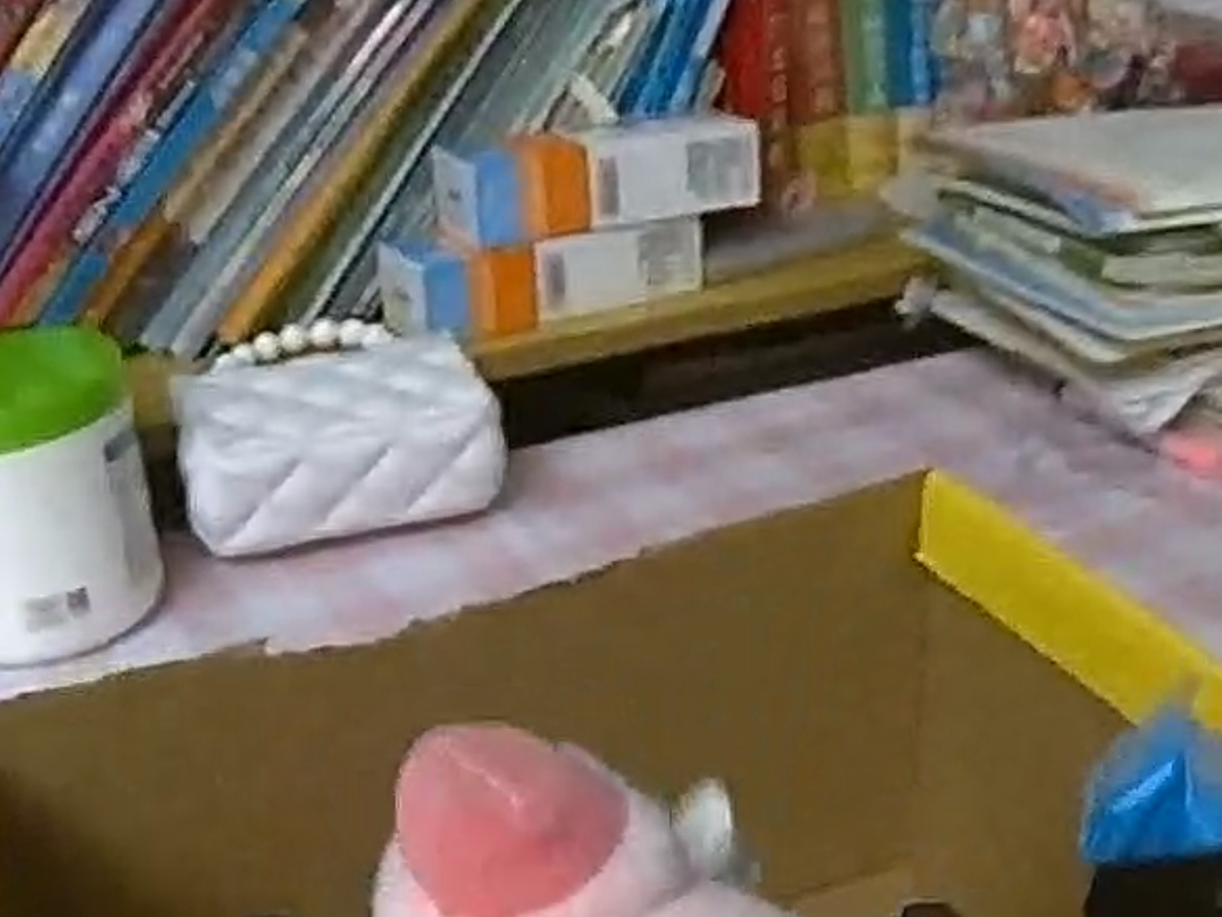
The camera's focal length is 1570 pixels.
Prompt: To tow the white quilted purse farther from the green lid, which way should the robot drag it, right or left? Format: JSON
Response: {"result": "right"}

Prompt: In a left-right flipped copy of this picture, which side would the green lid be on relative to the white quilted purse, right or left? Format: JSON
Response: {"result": "right"}

